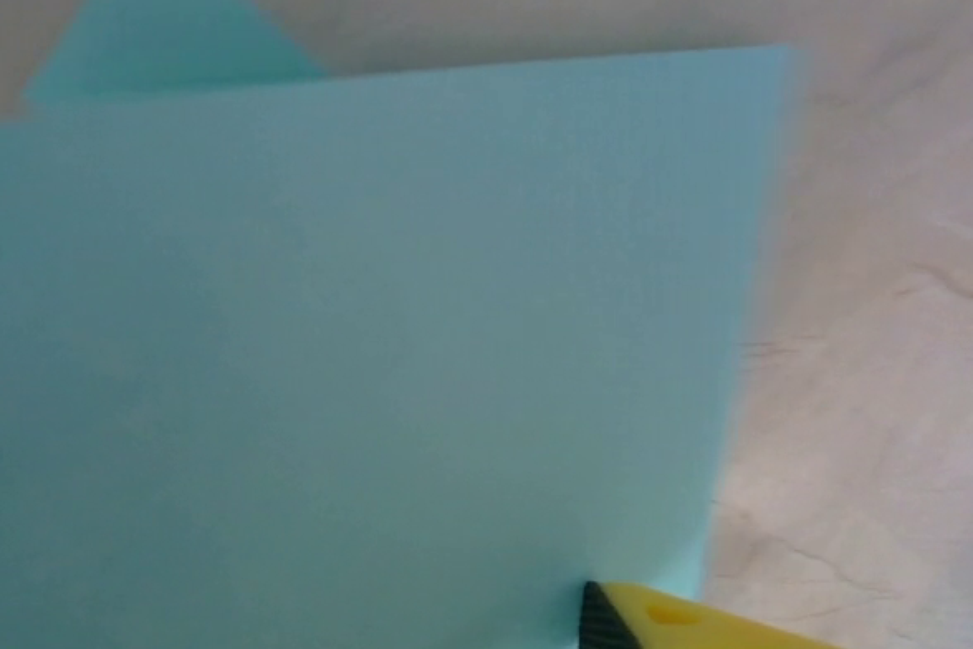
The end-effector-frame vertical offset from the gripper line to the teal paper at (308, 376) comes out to 41 millimetres up.
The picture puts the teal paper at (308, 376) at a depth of 69 millimetres.
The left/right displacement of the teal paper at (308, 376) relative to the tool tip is 15 millimetres left.
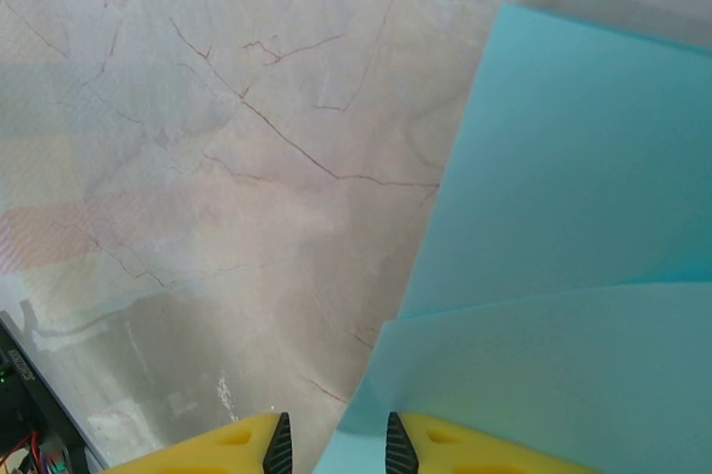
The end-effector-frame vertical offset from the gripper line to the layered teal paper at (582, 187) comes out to 55 millimetres up.
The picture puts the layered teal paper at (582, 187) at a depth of 58 millimetres.
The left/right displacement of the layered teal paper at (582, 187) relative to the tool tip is 29 millimetres right.
